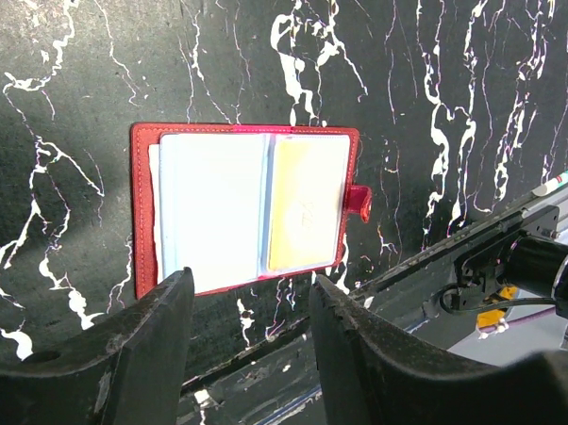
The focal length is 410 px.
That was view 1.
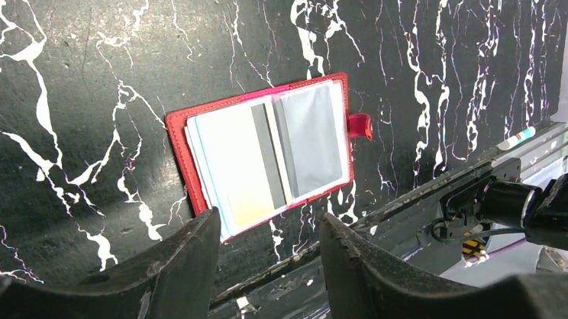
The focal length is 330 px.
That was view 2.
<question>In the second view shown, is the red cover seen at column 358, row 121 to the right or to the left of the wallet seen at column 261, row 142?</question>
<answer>Right.</answer>
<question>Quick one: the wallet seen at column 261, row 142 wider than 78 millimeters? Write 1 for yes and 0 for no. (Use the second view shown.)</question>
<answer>1</answer>
